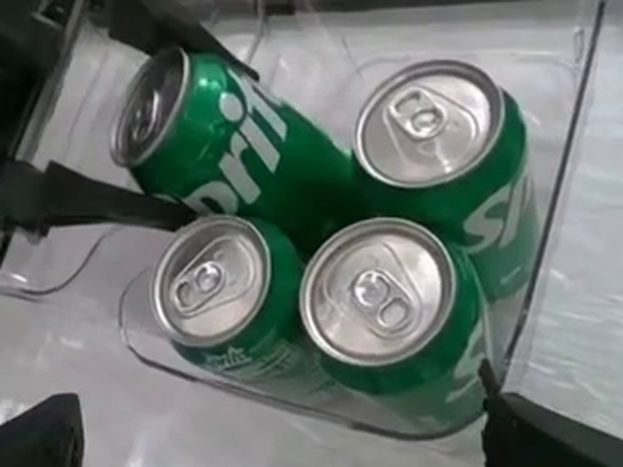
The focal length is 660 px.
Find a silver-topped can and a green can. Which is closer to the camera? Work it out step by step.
Silver-topped can: pixel (226, 276), depth ≈ 25.5 cm
Green can: pixel (390, 290), depth ≈ 22.1 cm
Compare the depths: 22.1 < 25.5
Answer: green can
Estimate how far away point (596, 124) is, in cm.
34.0
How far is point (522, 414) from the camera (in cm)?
9.5
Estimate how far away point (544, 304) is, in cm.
32.2
